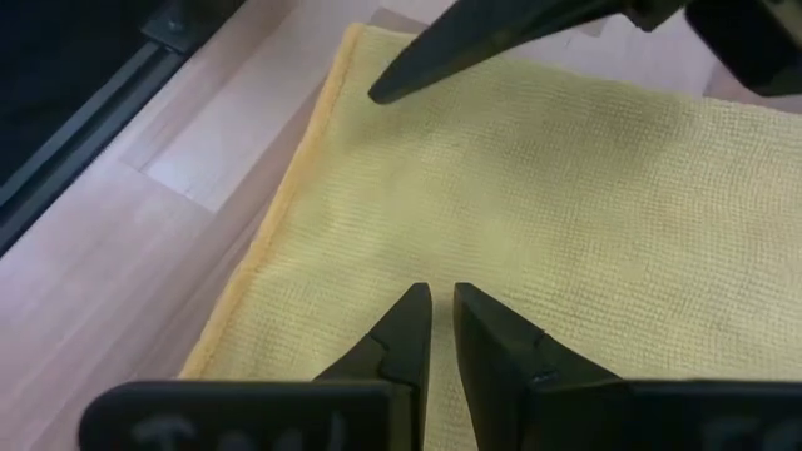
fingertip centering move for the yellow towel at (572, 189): Right: 1.8 inches and up: 0.8 inches.
